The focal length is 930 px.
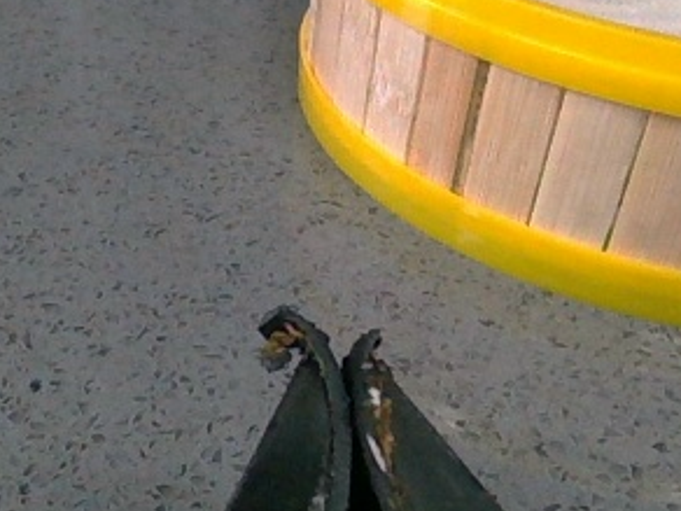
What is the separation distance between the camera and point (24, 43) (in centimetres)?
31.1

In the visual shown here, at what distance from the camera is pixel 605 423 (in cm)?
19.9

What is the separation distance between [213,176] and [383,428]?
7.02 inches

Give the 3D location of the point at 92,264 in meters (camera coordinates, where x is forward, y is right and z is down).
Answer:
(0.219, -0.060, 0.002)

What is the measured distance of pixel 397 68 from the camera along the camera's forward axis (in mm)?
232

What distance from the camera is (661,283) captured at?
0.220 m

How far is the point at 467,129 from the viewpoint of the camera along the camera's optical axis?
22.3 cm

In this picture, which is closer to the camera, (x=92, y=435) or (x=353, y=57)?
(x=92, y=435)

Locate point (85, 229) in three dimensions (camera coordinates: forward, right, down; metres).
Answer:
(0.230, -0.064, -0.006)

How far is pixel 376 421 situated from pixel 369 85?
6.59 inches

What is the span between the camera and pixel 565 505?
181 mm

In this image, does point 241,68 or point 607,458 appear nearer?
point 607,458

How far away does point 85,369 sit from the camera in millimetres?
192

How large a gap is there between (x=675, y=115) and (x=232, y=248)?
10.5 centimetres

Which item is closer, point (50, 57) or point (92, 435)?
point (92, 435)

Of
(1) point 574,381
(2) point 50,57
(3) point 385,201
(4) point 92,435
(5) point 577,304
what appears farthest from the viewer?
(2) point 50,57

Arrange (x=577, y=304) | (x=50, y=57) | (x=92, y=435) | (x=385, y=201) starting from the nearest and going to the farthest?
(x=92, y=435), (x=577, y=304), (x=385, y=201), (x=50, y=57)

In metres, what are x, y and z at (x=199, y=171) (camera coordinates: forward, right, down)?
(0.257, -0.040, -0.024)

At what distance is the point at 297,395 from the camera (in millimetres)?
91

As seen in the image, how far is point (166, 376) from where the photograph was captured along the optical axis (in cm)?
19.4

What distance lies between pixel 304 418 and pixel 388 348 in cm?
12.3

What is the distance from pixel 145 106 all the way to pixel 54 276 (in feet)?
0.284
